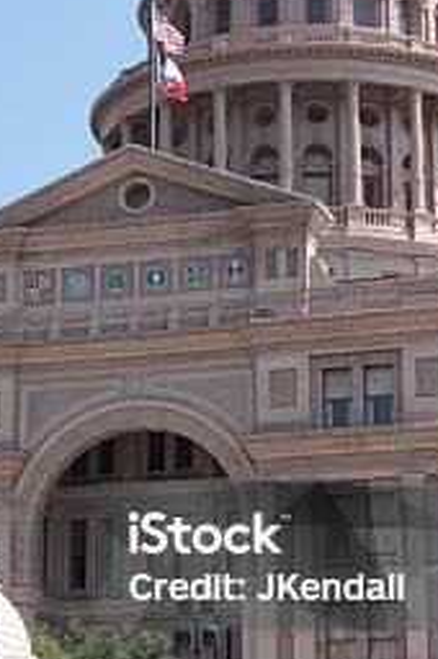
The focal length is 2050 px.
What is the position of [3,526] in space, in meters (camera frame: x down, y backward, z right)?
(7.36, -76.64, -8.03)

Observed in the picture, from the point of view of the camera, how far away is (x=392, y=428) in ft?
238

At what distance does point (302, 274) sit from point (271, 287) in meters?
1.28

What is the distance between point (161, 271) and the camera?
78036mm

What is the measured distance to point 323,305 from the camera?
75.9 metres

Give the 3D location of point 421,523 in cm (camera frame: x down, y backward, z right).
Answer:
(681, -7182, 708)

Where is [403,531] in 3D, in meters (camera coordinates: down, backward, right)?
(7.09, -72.01, 6.46)

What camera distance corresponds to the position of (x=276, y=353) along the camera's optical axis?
7540cm

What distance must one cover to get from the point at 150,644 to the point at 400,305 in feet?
49.8

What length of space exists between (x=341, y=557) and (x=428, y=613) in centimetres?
381

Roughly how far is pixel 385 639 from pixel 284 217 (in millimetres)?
16012

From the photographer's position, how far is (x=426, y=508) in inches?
2837

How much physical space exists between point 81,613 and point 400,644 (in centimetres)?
1341

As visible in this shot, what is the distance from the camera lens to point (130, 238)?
257 feet

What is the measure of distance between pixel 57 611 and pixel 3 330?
10952 millimetres

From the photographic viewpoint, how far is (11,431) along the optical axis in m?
77.8

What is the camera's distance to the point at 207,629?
249 feet

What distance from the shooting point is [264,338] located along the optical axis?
75.3 m
